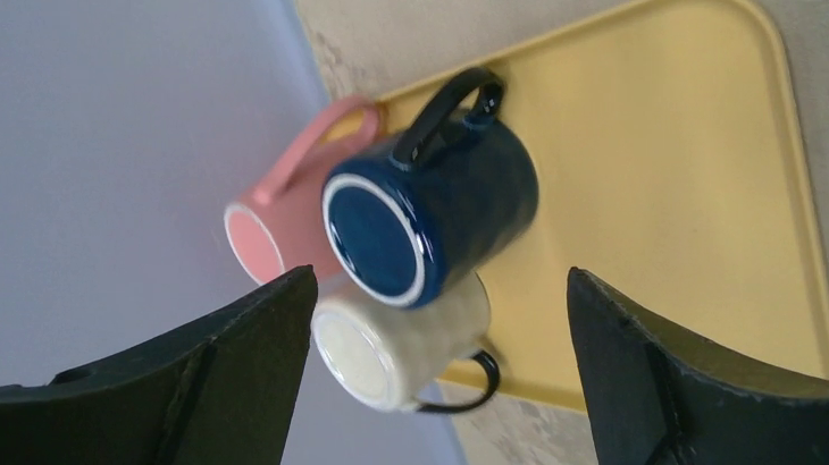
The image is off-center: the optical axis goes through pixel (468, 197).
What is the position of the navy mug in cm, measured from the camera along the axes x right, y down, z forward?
(-1.7, 0.0, 21.9)

